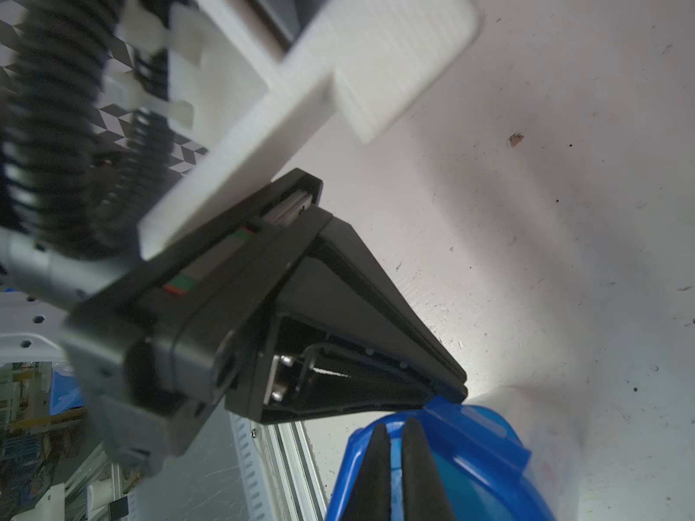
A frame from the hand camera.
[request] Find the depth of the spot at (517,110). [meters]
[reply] around 0.218 m
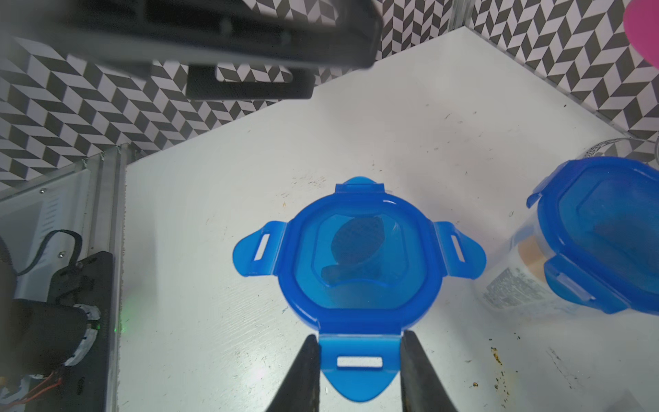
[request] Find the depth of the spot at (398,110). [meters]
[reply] around 0.399 m
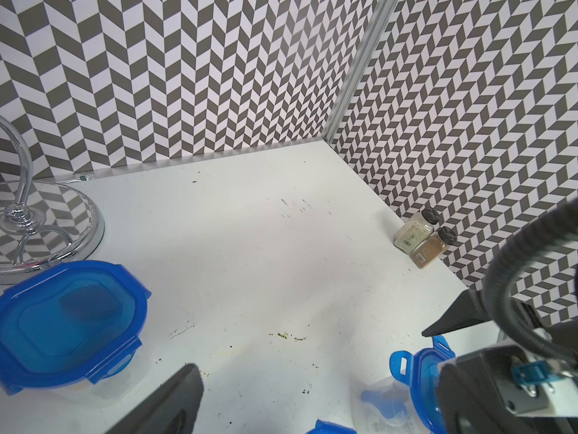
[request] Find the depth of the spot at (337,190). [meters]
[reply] around 0.658 m
